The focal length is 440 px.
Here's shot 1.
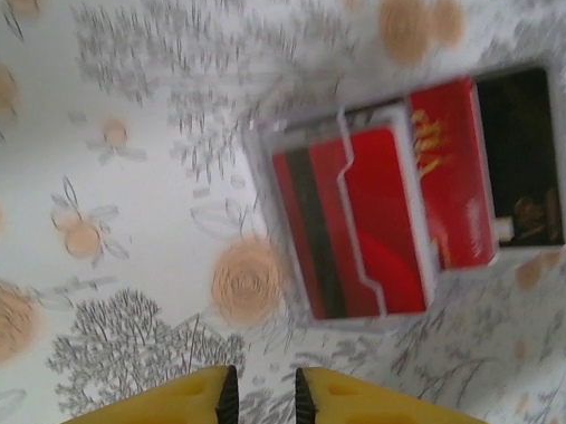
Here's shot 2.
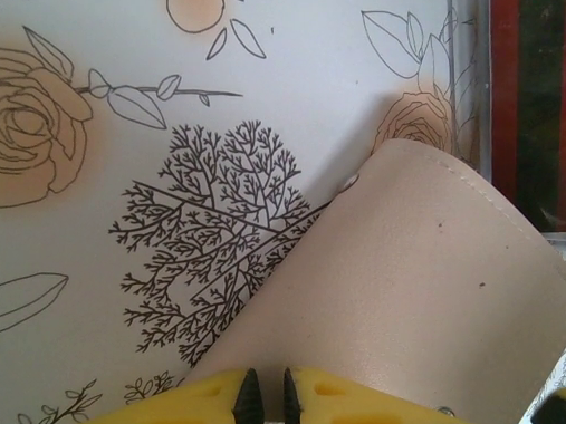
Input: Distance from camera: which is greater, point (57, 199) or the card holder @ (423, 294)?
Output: The card holder @ (423, 294)
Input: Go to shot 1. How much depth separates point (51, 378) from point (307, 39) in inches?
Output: 2.5 in
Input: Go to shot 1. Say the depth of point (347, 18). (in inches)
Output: 9.2 in
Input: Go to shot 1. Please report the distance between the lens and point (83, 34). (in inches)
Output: 6.2 in
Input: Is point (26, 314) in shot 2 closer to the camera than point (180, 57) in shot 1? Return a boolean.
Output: True
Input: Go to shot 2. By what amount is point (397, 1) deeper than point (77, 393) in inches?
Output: 1.4 in
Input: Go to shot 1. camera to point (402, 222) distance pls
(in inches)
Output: 7.4 in
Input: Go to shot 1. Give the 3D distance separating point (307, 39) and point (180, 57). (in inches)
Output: 2.8 in
